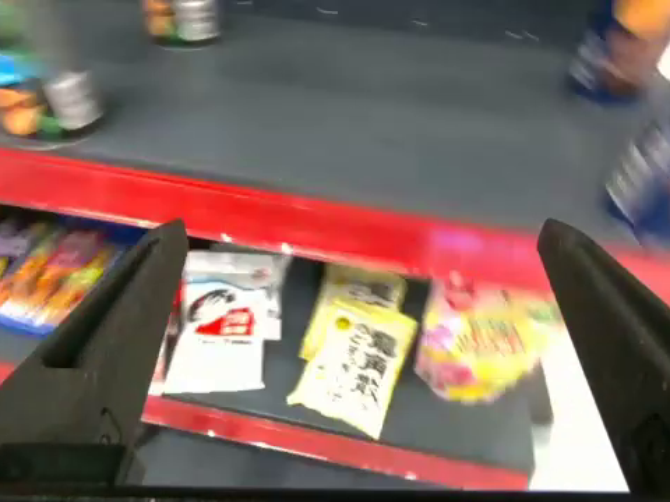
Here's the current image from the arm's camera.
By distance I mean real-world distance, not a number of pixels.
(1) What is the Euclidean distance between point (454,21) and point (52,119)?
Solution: About 0.398 metres.
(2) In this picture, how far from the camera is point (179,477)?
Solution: About 0.925 metres.
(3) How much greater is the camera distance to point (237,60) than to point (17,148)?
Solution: About 0.113 metres.
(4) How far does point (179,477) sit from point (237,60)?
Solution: About 0.844 metres.
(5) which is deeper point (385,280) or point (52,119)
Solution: Point (385,280).
